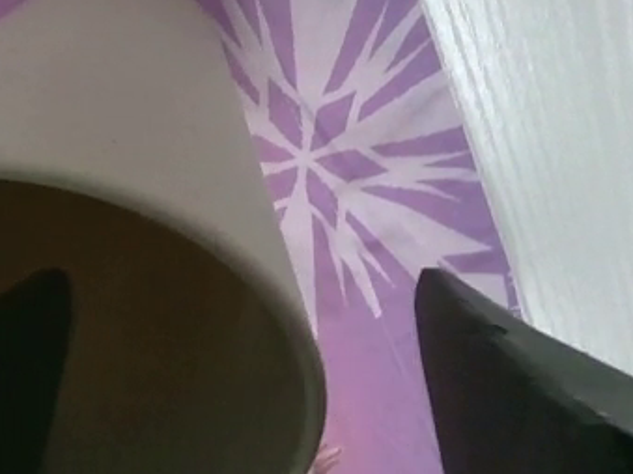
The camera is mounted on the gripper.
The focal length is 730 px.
The cream paper cup @ column 73, row 120 from the spot at column 467, row 150, distance? Roughly is fine.
~16 cm
When you look at this photo, can you tell me which of the two, the cream paper cup @ column 73, row 120 or the spot at column 400, row 374, is positioned farther away from the camera that took it?
the spot at column 400, row 374
Need depth of the spot at column 144, row 109 from the camera. Roughly is fine.
~11 cm
